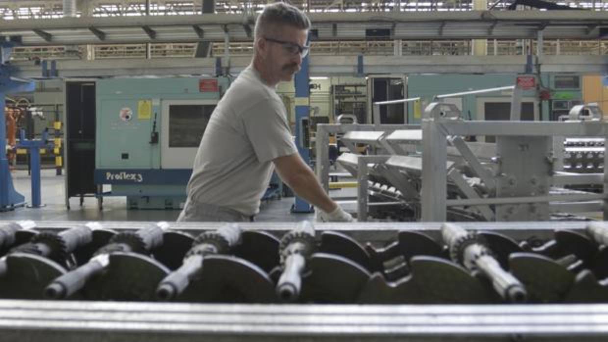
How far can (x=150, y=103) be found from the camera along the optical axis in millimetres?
7074

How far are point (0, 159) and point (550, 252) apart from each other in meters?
7.83

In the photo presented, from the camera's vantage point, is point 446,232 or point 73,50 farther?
point 73,50

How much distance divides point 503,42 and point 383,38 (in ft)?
33.0

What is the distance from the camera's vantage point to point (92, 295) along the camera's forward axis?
0.98 metres

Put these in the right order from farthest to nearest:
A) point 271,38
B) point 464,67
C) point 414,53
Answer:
point 414,53 → point 464,67 → point 271,38

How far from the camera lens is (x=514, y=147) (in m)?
2.98

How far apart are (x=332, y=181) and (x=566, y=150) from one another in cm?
428

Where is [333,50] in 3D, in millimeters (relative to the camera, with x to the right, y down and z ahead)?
(869, -3540, 15773)

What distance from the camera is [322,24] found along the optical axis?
6.04 metres

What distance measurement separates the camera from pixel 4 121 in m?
7.52

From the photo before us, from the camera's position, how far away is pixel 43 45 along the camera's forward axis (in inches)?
261

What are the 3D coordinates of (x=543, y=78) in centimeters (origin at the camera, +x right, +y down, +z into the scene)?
(314, -121, 706)

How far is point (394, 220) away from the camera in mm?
4297

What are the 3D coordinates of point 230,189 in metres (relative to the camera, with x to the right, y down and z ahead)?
(-0.25, 0.07, 1.87)

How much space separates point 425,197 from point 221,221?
4.28ft

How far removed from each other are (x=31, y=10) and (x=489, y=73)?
13339 millimetres

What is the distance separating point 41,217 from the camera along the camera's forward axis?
706cm

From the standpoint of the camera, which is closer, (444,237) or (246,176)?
(444,237)

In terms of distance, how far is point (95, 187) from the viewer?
7.70 meters

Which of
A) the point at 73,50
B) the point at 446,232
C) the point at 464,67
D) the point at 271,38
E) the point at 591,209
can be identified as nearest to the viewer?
the point at 446,232

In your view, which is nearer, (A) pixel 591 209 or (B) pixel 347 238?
(B) pixel 347 238

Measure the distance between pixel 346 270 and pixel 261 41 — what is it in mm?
1080
